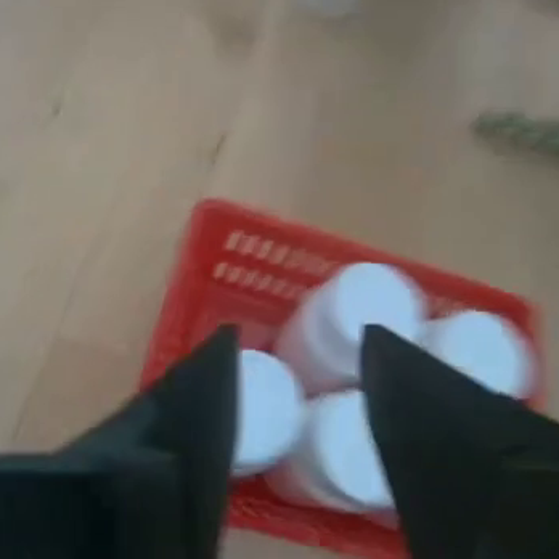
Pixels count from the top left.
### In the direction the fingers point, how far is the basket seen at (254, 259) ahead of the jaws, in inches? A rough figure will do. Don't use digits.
five inches

